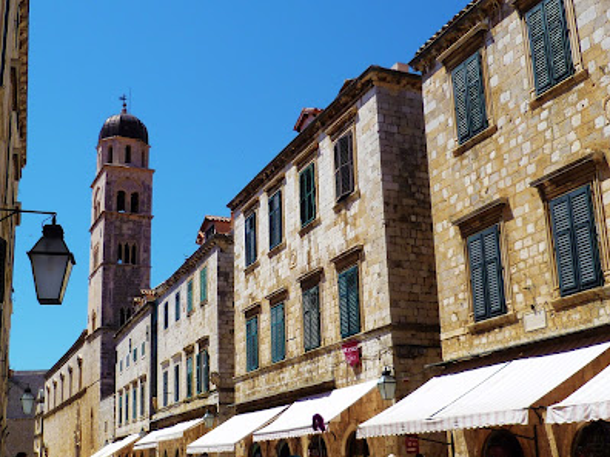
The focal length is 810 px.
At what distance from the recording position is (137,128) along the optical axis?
67.3 m

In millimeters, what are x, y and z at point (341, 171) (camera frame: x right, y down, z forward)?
(919, -1464, 21009)

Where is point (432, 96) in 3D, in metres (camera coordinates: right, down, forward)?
(2.78, -2.91, 18.16)

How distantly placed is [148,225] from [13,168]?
45.5 meters

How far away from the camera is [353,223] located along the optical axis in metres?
20.1

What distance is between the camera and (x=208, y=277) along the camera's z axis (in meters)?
30.5

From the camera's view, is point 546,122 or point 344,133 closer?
point 546,122

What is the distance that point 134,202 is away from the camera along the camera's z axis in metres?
64.1

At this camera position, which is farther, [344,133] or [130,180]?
[130,180]

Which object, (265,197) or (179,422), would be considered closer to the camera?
(265,197)

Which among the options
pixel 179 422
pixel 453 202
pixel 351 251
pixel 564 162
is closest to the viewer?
pixel 564 162

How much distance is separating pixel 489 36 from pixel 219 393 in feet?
54.6

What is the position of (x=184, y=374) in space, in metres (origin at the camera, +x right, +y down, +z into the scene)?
(-5.02, 6.08, 33.01)

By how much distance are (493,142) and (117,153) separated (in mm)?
52881

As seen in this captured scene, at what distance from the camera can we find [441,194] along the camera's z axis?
17.3m

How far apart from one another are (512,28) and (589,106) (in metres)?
2.81

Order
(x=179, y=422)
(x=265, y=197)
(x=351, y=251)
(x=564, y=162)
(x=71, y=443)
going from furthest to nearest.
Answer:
(x=71, y=443) > (x=179, y=422) > (x=265, y=197) > (x=351, y=251) > (x=564, y=162)

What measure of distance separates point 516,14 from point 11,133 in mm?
10102

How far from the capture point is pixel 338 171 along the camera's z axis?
2111 centimetres

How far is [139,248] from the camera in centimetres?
6170

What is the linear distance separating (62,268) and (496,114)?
10542 millimetres

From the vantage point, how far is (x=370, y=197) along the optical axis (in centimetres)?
1949

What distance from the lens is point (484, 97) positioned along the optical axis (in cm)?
1631
